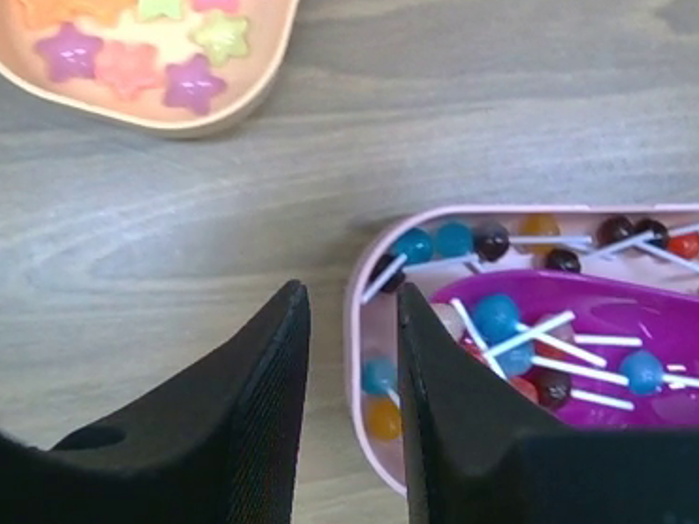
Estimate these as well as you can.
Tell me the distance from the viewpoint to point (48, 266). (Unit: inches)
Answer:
10.7 in
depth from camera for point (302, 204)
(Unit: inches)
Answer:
11.1 in
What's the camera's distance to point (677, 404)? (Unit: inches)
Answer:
9.5 in
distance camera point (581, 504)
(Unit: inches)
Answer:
1.2 in
